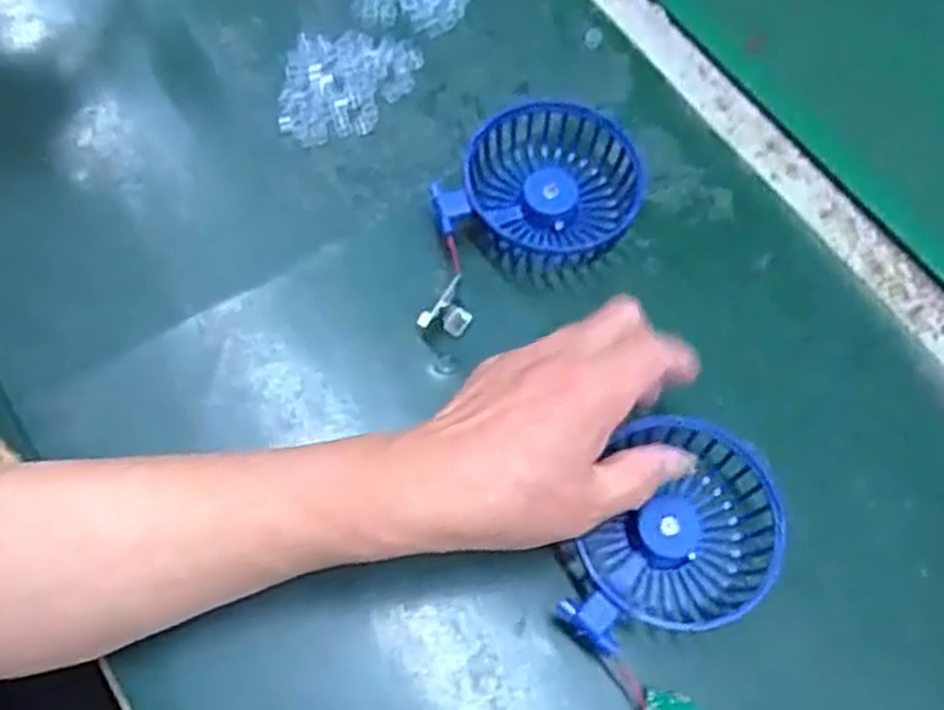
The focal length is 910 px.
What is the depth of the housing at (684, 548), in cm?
39.8
